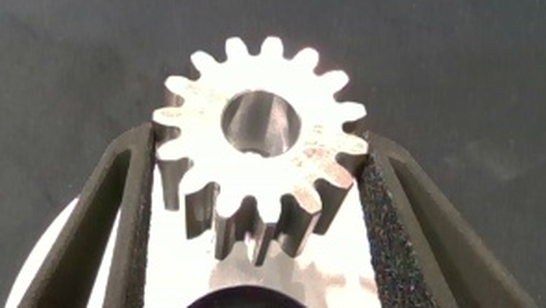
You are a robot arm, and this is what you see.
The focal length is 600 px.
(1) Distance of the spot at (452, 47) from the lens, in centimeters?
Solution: 20.4
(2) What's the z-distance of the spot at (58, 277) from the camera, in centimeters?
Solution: 8.2
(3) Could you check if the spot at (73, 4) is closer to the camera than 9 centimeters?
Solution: no
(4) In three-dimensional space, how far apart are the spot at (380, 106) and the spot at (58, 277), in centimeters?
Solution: 13.4
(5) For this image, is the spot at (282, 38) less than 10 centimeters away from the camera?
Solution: no
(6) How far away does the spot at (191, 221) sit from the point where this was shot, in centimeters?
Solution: 11.3
